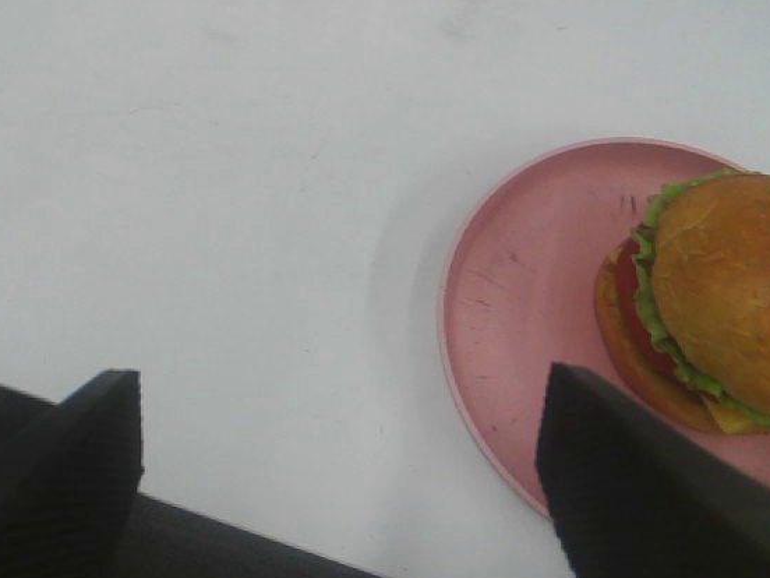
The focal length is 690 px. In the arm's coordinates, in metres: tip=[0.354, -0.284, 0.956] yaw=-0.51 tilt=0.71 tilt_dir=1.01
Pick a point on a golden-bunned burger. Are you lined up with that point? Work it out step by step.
Golden-bunned burger: pixel (713, 299)
Going straight down, the gripper lands at: (308, 461)
Gap right in the image ~ 0.154 m
Gap up in the image ~ 0.058 m
Image right, in the arm's axes = (cos(yaw), sin(yaw)) = (cos(-0.51), sin(-0.51)) = (0.873, -0.488)
Image up, in the arm's axes = (-sin(yaw), cos(yaw)) = (0.488, 0.873)
Move = gap right * image right + gap up * image up = 0.154 * (0.873, -0.488) + 0.058 * (0.488, 0.873) = (0.163, -0.025) m
New position = tip + move = (0.354, -0.284) + (0.163, -0.025) = (0.517, -0.309) m
Length of the move = sqrt(0.163**2 + (-0.025)**2) = 0.165 m
Lined up (within 0.02 m)? 0.165 >= 0.02, so no
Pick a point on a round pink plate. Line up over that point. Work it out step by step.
Round pink plate: pixel (525, 307)
Going straight down, the gripper lands at: (308, 461)
Gap right in the image ~ 0.108 m
Gap up in the image ~ 0.073 m
Image right, in the arm's axes = (cos(yaw), sin(yaw)) = (cos(-0.51), sin(-0.51)) = (0.873, -0.488)
Image up, in the arm's axes = (-sin(yaw), cos(yaw)) = (0.488, 0.873)
Move = gap right * image right + gap up * image up = 0.108 * (0.873, -0.488) + 0.073 * (0.488, 0.873) = (0.130, 0.011) m
New position = tip + move = (0.354, -0.284) + (0.130, 0.011) = (0.484, -0.273) m
Length of the move = sqrt(0.130**2 + 0.011**2) = 0.130 m
Lined up already (within 0.02 m)? 0.130 >= 0.02, so no
